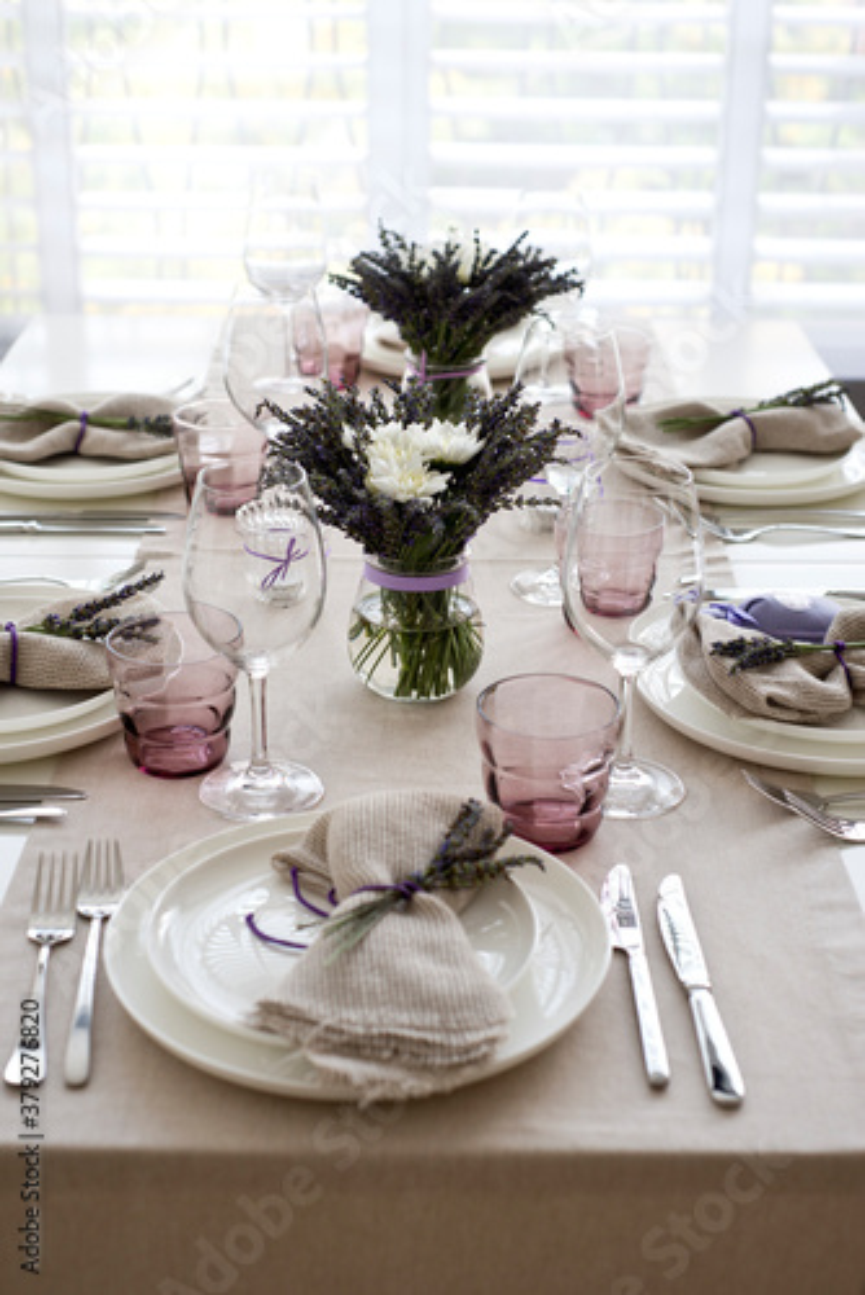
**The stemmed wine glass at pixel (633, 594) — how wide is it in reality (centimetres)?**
That'd be about 8.4 cm.

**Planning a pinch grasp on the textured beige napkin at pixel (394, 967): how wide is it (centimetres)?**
About 15.8 cm.

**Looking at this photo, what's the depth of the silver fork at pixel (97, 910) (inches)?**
Approximately 53.2 in.

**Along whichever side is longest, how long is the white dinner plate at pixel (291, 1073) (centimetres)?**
26.7 cm, roughly.

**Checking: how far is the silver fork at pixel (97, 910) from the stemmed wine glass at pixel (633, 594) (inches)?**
approx 14.9 in

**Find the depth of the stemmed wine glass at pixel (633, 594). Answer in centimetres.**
Close to 145.9 cm.

